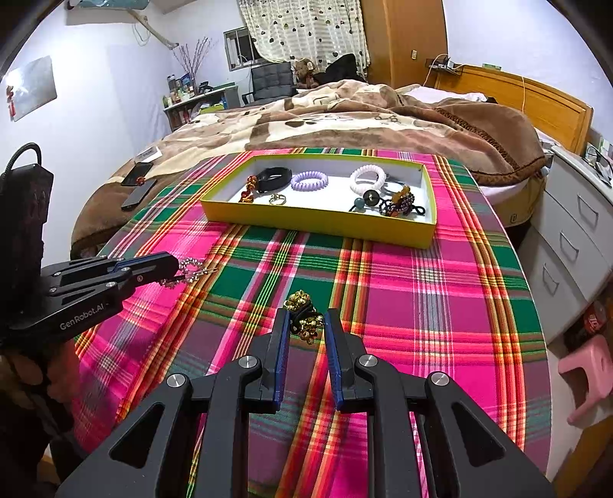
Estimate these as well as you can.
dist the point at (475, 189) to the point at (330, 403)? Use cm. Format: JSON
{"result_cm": 37.1}
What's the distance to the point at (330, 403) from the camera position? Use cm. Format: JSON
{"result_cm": 13.3}
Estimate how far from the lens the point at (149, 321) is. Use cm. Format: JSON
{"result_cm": 19.2}
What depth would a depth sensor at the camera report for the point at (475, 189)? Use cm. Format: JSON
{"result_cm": 29.8}
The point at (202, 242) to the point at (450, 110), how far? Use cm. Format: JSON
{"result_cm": 105.1}
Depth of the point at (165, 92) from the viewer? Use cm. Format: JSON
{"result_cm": 177.7}
